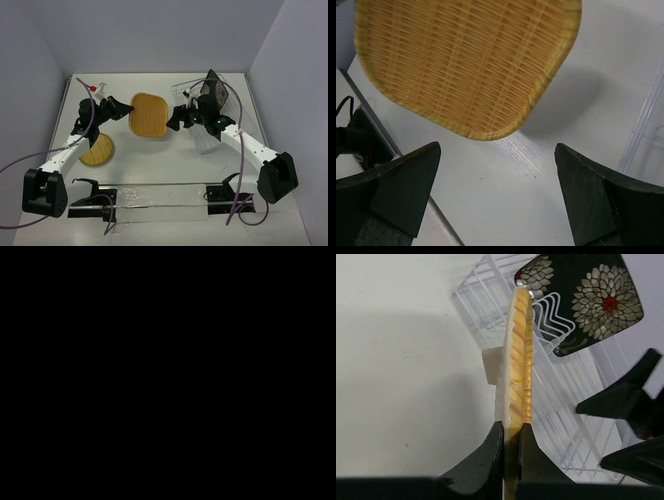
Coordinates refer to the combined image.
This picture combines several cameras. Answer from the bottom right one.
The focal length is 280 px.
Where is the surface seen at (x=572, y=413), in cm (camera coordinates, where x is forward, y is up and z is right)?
(62.0, -8.3, 16.4)

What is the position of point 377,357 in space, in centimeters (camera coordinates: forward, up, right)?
(34.2, 2.2, -14.2)

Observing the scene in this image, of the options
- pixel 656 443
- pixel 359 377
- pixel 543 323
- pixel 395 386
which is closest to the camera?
pixel 656 443

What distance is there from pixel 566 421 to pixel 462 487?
0.553 metres

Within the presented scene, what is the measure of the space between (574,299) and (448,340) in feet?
0.838

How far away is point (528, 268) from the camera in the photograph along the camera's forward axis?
537 millimetres

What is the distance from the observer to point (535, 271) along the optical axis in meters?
0.535

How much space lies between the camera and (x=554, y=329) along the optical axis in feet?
1.853

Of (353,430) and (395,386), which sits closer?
(353,430)

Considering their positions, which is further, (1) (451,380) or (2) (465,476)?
(1) (451,380)

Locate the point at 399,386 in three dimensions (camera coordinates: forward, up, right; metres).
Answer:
(0.350, -0.012, -0.120)

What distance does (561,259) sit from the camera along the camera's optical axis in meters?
0.511

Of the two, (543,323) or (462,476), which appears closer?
(462,476)

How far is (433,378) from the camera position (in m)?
0.389

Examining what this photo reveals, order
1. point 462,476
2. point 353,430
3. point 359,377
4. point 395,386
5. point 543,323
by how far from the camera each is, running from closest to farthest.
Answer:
1. point 462,476
2. point 353,430
3. point 359,377
4. point 395,386
5. point 543,323

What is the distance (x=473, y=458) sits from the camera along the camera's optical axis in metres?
0.096

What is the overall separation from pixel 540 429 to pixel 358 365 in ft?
1.061

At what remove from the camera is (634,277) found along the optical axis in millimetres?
722

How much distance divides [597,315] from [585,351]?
0.245 metres

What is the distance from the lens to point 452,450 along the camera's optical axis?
1.224 feet

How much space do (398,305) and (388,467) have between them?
20.7cm

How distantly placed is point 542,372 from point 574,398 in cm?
12.2

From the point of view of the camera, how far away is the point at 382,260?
390 mm
